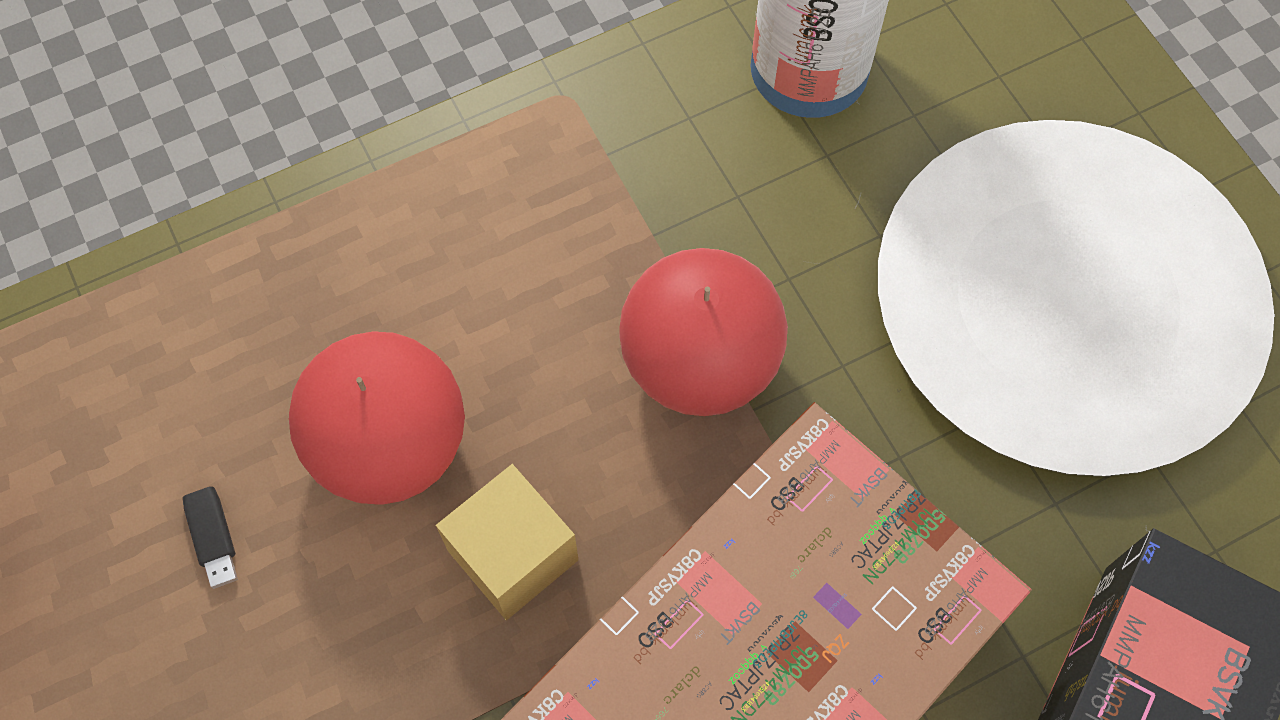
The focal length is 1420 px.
Tell me the distance between the camera and the point at column 871, row 16.
69.1 centimeters or so.
I want to know how far the point at column 1202, row 275 is from the camera.
Around 71.5 centimeters.
What distance separates the plug seen at column 210, row 535 from the plate seen at column 1075, row 297?
About 43.9 centimeters, straight-line.
Depth reading at the plug seen at column 210, row 535?
That's 66.2 centimeters.
